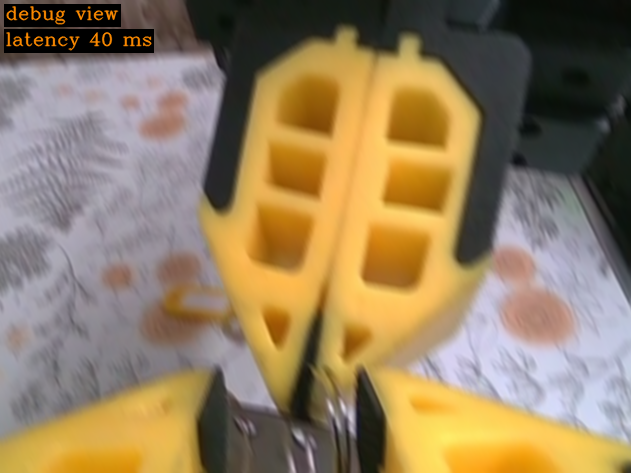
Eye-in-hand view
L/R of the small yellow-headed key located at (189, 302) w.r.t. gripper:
left
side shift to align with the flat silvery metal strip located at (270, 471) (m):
left by 0.004
